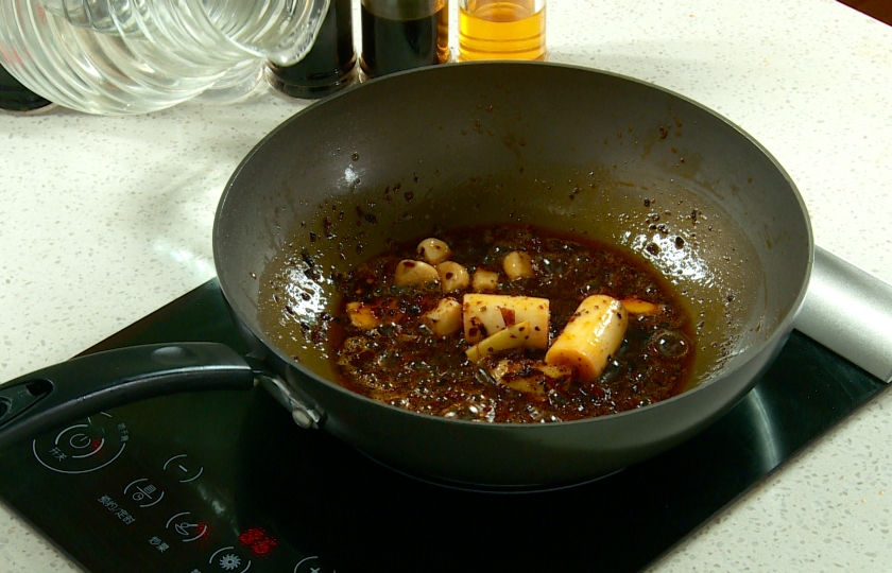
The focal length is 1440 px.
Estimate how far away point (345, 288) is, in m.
0.88
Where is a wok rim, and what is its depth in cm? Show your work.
Pixel: (606, 417)
Edges: (211, 239), (810, 277)
Size in the image = √((810 - 211)² + (277 - 239)²) = 600 px
Physical size ≈ 29.5 cm
Depth = focal length × physical size / size in the image = 1440 × 29.5 / 600 = 70.8 cm
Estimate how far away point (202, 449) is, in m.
0.77
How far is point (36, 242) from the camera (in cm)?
92.2
